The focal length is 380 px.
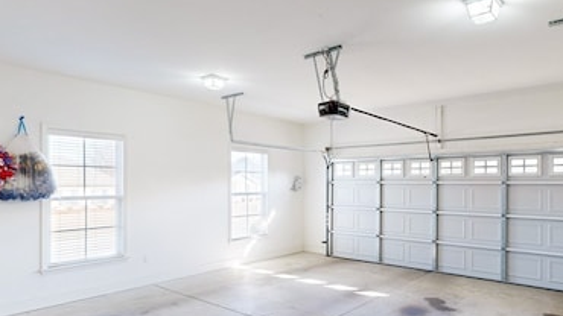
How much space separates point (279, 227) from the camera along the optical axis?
25.6 ft

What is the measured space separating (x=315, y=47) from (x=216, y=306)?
3249mm

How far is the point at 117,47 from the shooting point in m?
4.19

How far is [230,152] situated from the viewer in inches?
277

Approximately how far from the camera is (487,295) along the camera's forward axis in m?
4.53

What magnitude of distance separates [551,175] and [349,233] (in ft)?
12.5

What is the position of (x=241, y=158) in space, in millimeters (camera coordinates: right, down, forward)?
(-670, 42, 7387)

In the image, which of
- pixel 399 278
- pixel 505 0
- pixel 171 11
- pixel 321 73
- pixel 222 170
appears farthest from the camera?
pixel 222 170

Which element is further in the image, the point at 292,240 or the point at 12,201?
the point at 292,240

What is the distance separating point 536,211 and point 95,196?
20.4 feet

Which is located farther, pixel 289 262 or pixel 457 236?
pixel 289 262

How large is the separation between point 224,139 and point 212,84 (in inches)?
77.7

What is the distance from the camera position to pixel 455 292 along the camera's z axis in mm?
4747

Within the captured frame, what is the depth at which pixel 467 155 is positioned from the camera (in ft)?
18.7

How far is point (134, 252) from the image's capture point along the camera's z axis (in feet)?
19.2

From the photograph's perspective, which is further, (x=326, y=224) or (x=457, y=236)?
(x=326, y=224)

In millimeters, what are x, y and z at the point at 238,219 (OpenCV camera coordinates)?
(-724, 1173, 7216)

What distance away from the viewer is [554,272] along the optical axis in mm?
4614

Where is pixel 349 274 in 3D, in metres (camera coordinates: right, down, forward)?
(1.17, 1.95, 6.05)

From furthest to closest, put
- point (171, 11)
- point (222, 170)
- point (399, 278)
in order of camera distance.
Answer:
point (222, 170)
point (399, 278)
point (171, 11)

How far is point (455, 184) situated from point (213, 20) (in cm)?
451

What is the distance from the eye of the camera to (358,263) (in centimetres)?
688

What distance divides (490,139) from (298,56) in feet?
11.2
